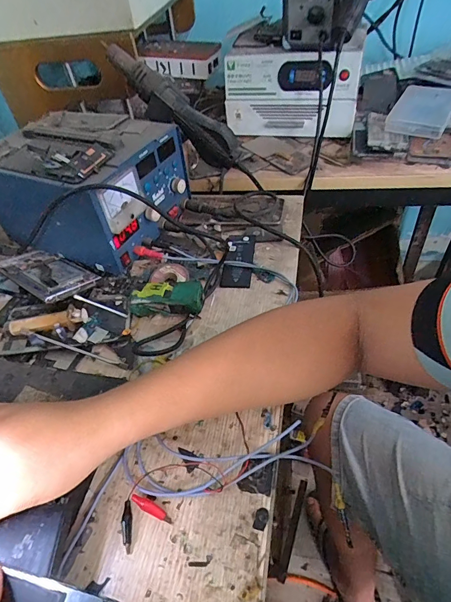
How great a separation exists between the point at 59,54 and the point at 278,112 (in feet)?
1.304

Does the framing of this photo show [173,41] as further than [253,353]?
Yes

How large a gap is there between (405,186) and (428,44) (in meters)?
0.366

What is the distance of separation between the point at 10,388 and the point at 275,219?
40.4cm

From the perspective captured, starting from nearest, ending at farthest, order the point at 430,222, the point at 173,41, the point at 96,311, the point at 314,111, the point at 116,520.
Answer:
1. the point at 116,520
2. the point at 96,311
3. the point at 314,111
4. the point at 173,41
5. the point at 430,222

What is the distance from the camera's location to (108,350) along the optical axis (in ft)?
1.411

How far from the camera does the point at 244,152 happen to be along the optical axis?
28.29 inches

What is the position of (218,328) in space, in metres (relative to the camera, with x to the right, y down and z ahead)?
(-0.008, 0.032, 0.435)

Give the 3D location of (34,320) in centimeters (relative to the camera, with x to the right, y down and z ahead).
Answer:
(-22.0, 2.2, 43.1)

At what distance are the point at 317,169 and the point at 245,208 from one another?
0.192 meters

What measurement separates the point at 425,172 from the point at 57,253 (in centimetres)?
60.0

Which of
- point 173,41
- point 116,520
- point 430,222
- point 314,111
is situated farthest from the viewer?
point 430,222

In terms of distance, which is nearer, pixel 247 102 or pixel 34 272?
pixel 34 272

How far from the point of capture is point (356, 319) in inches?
13.54

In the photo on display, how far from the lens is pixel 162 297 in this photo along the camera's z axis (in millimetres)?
438

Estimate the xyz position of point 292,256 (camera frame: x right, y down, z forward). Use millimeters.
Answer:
(90, -59, 504)

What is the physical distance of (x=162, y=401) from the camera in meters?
0.298

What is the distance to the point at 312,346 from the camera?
33.6 cm

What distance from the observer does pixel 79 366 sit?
423 mm

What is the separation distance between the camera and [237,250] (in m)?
0.514

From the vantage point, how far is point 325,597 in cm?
83.6

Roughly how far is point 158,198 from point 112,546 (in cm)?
40.8

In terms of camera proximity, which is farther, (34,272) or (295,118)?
(295,118)
